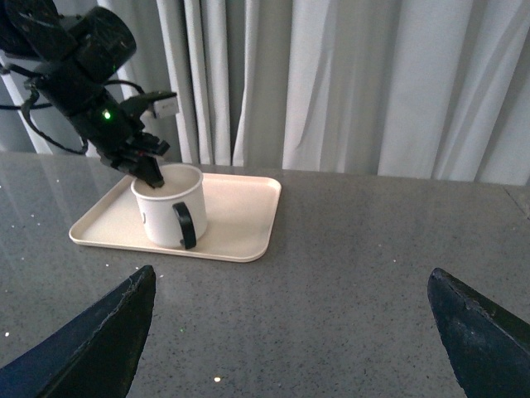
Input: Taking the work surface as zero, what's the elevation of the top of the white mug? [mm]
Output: approx. 96 millimetres
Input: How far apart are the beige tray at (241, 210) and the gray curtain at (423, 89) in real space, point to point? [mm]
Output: approx. 359 millimetres
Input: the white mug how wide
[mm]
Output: approx. 85 millimetres
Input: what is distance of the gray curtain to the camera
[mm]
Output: approx. 534 millimetres
